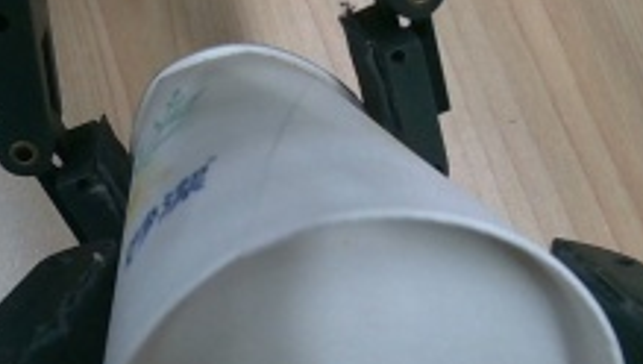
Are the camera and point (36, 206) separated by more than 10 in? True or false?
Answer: False
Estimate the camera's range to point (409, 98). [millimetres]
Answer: About 124 mm
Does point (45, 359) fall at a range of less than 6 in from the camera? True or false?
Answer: True
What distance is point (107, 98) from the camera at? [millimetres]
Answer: About 204 mm
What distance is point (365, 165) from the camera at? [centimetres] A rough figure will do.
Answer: About 6 cm
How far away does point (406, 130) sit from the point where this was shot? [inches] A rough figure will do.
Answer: About 5 in
